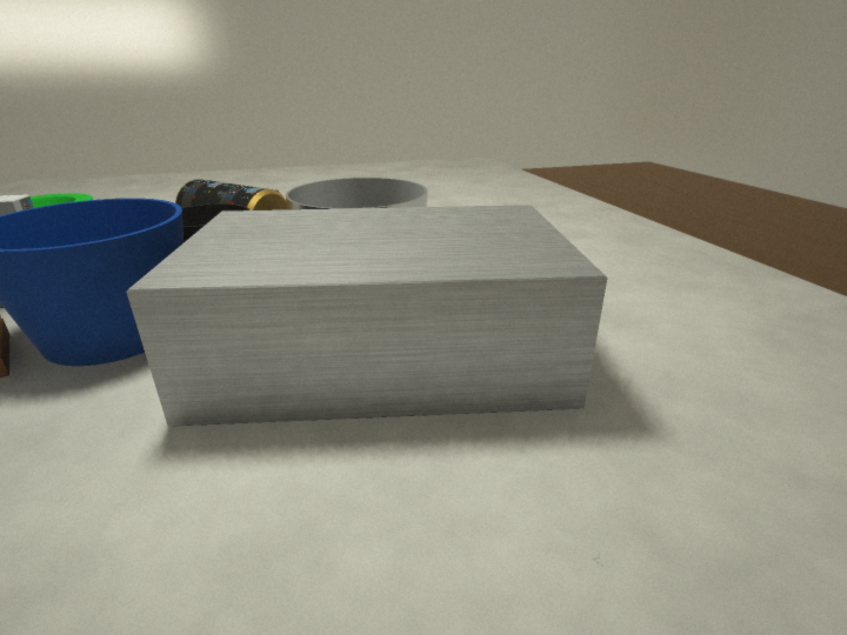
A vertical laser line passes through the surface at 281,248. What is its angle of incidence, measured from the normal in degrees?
0
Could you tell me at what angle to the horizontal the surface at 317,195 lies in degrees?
86
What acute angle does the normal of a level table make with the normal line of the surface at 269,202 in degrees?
90
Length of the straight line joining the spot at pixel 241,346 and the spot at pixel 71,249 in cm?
13
